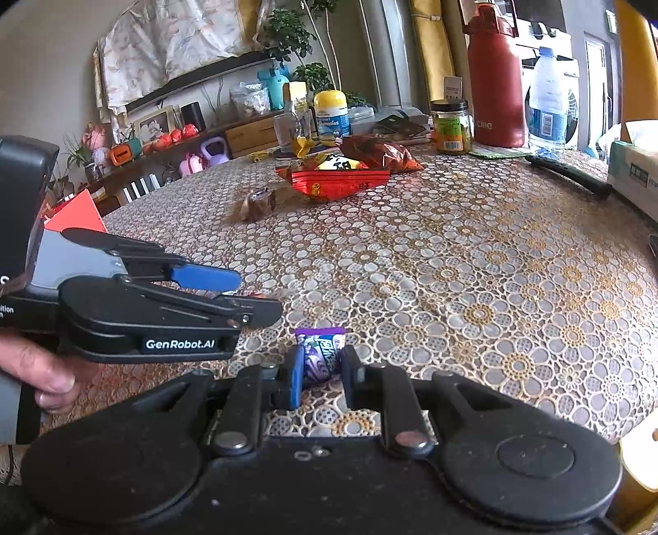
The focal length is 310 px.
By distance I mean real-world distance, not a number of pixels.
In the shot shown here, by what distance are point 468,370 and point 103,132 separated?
2341mm

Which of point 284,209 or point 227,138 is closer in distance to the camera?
point 284,209

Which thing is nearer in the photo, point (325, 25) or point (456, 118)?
point (456, 118)

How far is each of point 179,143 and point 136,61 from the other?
2.368 ft

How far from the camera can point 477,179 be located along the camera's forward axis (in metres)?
0.329

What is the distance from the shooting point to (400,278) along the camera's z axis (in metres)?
0.214

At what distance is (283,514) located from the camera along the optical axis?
39mm

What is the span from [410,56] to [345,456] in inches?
69.21

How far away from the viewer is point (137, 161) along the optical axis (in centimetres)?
152.2

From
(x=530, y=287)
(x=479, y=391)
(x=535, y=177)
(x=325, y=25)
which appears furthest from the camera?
(x=325, y=25)

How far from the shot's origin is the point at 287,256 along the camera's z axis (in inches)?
10.58

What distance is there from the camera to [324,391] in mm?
146

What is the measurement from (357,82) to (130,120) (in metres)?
1.503

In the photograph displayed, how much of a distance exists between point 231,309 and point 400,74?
5.457 ft

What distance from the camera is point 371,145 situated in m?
0.337

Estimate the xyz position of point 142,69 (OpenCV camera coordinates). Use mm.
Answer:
(-1132, -1328, 1324)

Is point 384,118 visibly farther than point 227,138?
No

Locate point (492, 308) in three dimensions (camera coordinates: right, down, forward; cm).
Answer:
(10.7, 1.7, 17.3)

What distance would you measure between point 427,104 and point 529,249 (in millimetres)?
1488

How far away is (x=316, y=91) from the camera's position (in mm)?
1521

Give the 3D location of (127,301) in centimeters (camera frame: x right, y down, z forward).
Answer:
(-8.3, 0.9, 11.1)

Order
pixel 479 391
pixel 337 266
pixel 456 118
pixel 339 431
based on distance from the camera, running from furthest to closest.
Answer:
pixel 456 118
pixel 337 266
pixel 339 431
pixel 479 391

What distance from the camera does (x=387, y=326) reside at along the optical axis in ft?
0.598
